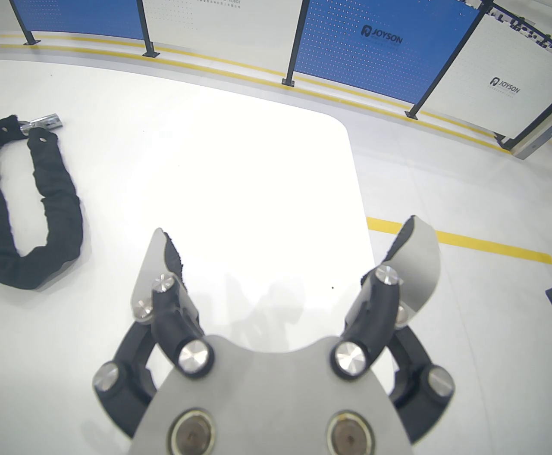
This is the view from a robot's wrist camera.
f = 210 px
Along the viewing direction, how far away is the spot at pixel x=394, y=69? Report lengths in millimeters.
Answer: 1765 mm
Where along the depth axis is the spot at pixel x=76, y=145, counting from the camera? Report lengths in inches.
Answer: 10.6 in
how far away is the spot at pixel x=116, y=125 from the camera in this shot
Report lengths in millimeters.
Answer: 303 mm
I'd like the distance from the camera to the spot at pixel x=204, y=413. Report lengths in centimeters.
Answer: 4.7 cm
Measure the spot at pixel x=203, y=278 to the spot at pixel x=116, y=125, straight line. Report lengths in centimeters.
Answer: 28.4 cm
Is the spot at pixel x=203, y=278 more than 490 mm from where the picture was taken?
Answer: No
